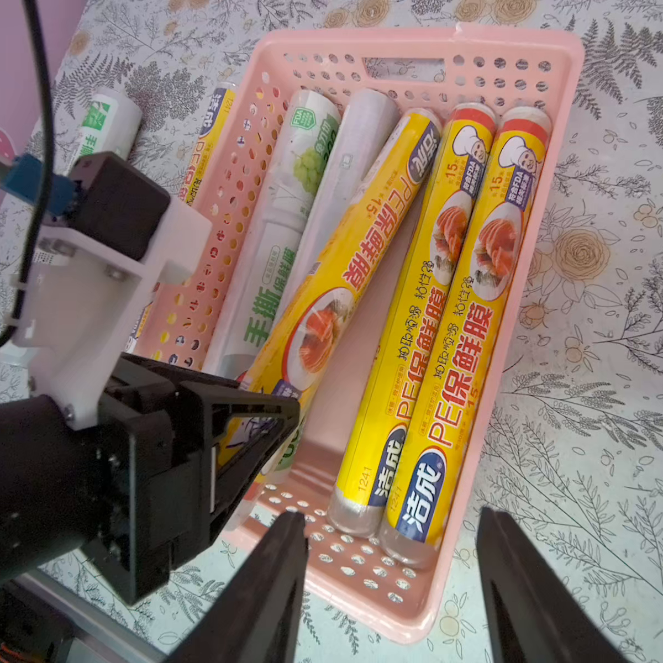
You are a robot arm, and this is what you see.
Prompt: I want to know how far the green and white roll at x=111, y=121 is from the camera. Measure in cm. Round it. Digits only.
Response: 42

